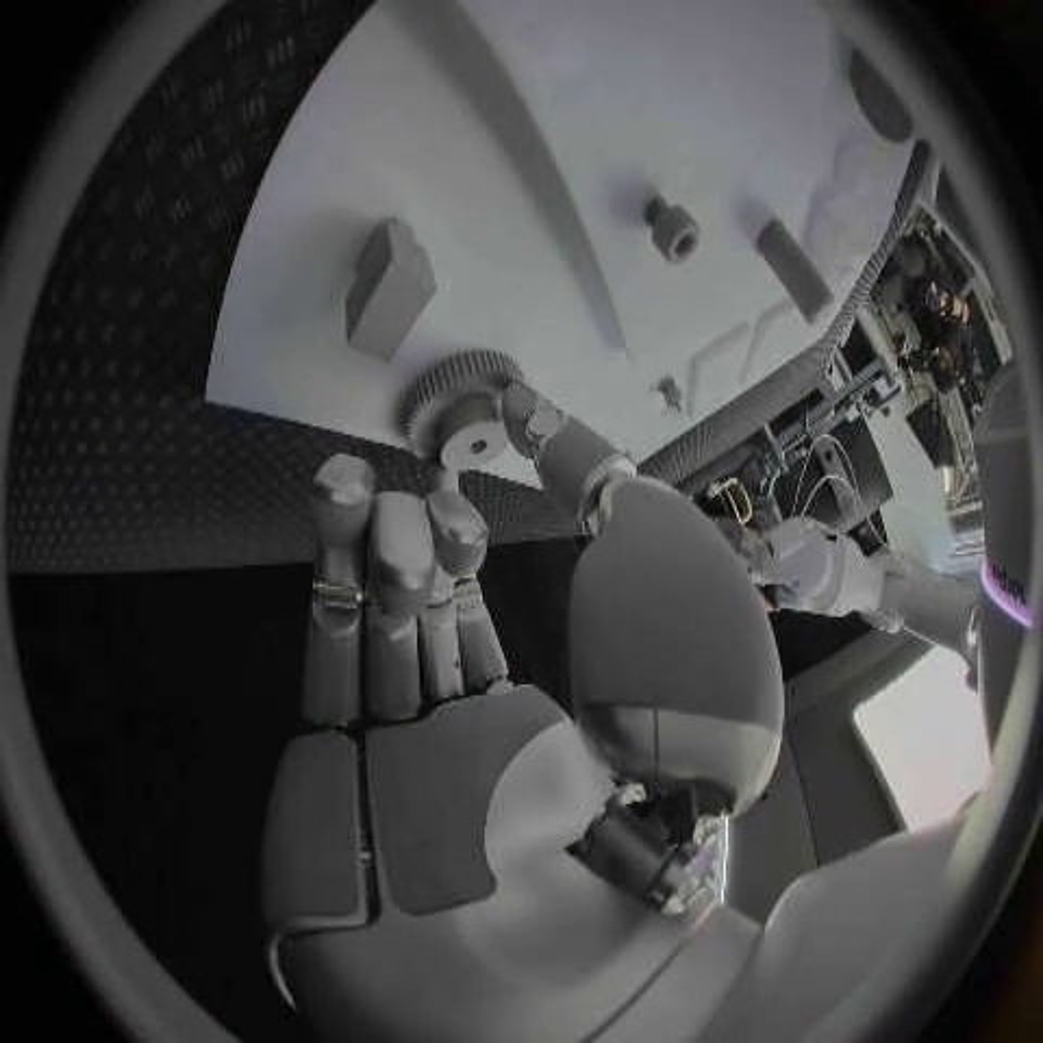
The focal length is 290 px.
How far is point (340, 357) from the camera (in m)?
0.087
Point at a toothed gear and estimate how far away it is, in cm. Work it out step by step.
Position in the image: (461, 374)
Endpoints: (406, 436), (500, 352)
Span in the image = √((500 - 406)² + (436 - 352)²) = 126 px
True span ≈ 4.9 cm
Depth = focal length × true span / span in the image = 290 × 4.9 / 126 = 11.3 cm
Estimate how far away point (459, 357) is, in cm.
10.9
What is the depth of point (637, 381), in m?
0.181
